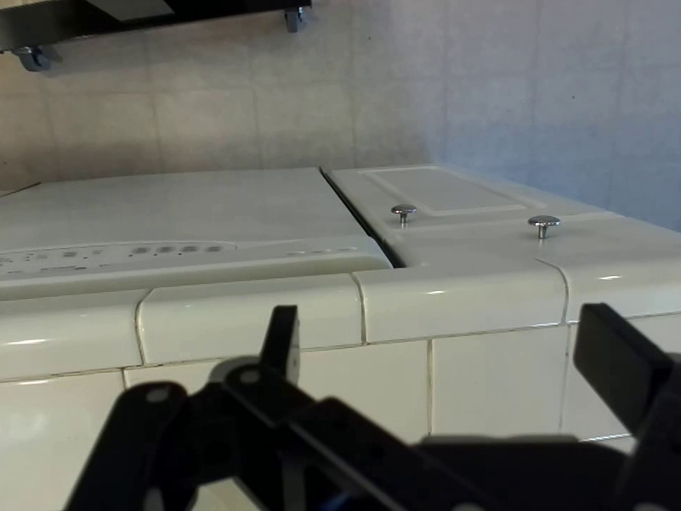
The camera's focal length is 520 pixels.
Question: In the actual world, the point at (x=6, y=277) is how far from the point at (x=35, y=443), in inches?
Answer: 5.7

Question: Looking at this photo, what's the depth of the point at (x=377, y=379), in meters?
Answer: 0.398

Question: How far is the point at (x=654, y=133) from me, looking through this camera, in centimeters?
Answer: 141.5

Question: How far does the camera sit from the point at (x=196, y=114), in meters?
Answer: 1.224

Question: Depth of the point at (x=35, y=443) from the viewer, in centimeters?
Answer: 37.4

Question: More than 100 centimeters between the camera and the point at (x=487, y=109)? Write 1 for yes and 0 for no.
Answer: 1

